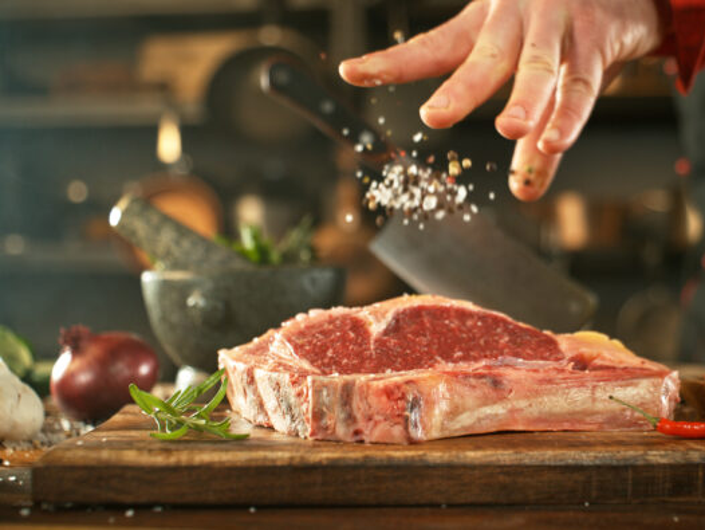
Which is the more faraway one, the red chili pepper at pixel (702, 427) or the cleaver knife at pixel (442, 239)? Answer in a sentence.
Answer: For the red chili pepper at pixel (702, 427) versus the cleaver knife at pixel (442, 239), the deeper object is the cleaver knife.
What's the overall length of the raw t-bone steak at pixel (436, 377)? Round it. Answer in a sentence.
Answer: The length of the raw t-bone steak at pixel (436, 377) is about 23 cm.
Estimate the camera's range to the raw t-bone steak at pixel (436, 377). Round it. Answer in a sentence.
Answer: The depth of the raw t-bone steak at pixel (436, 377) is 64 cm.
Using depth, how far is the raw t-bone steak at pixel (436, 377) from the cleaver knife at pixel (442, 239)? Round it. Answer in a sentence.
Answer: A string stretched from the raw t-bone steak at pixel (436, 377) to the cleaver knife at pixel (442, 239) would measure 24 cm.
